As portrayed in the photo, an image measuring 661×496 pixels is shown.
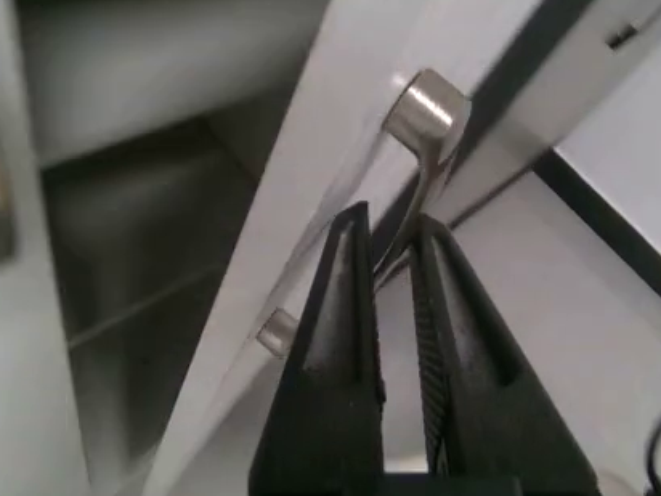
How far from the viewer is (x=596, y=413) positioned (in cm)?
95.2

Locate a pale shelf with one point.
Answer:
[156,50]

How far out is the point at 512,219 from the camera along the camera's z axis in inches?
43.88

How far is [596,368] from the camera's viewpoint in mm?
968

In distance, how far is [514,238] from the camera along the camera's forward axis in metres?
1.090
